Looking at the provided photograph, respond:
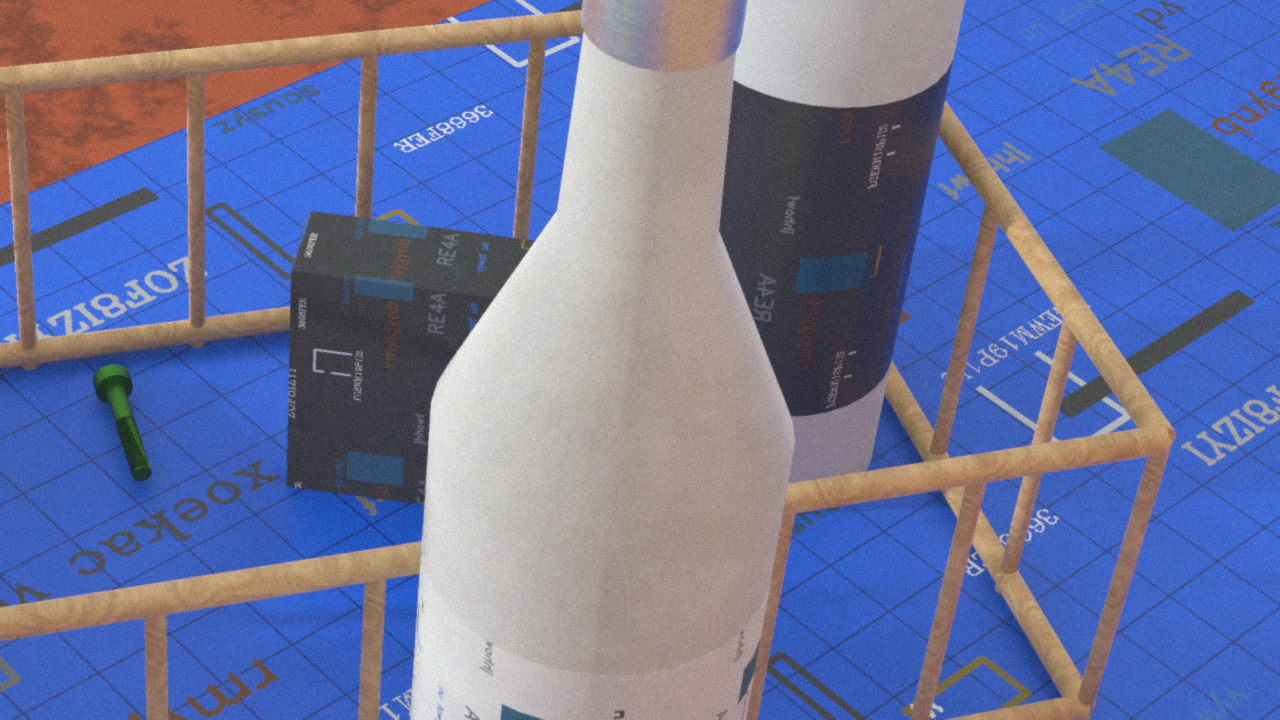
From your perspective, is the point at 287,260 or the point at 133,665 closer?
the point at 133,665

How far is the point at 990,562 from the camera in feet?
2.66

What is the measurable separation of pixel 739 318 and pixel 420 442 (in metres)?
0.27

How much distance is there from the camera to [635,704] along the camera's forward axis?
571 mm

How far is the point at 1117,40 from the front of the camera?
105.0cm

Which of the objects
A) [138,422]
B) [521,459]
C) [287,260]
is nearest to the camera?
[521,459]

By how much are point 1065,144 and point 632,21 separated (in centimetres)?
52.7

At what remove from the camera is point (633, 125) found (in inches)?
19.84

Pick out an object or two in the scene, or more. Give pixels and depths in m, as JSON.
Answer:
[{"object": "box", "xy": [379, 345], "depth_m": 0.776}]

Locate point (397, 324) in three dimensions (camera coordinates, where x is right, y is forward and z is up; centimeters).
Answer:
(-6.8, 77.1, 1.0)

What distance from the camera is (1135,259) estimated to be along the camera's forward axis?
944mm

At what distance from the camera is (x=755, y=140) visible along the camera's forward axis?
74.1cm

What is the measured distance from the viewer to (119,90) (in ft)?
8.26

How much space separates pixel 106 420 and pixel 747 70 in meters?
0.23

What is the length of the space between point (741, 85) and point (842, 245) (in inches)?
2.28

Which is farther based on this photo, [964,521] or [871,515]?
[871,515]

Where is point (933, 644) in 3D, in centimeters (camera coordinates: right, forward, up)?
(7.8, 72.9, -7.6)

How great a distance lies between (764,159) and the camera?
2.441ft
